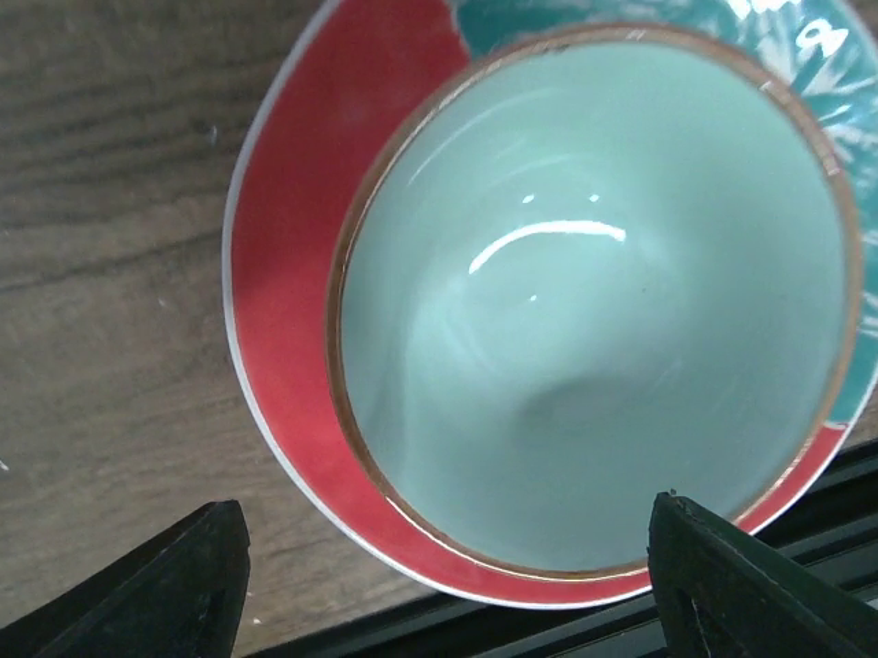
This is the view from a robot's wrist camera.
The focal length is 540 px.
- Check whether the bowl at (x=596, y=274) lies right of the TCP.
- Yes
- Forward gap along the approach axis between gripper tips and the bowl? Round it.
- Around 0.10 m
